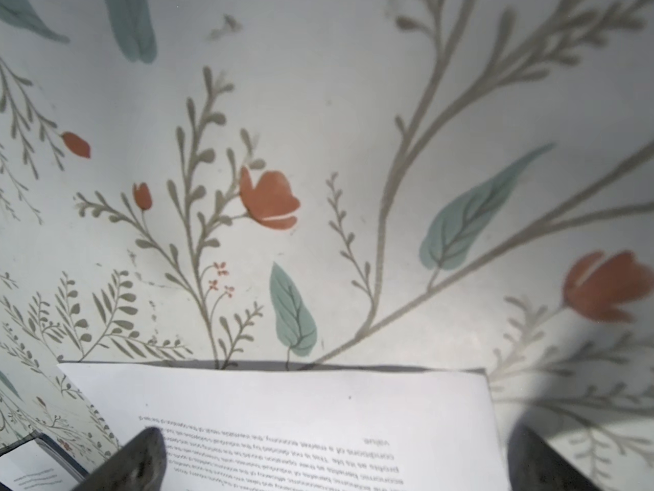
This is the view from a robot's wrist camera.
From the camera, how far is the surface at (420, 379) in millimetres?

93 mm

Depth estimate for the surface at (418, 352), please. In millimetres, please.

89 mm

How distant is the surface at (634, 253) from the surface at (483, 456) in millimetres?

69 mm

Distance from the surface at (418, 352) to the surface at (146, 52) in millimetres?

93 mm

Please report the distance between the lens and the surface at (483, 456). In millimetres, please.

98 mm

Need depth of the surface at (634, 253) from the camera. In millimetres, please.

60 mm

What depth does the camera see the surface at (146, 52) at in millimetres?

79 mm

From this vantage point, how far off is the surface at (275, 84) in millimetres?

71 mm

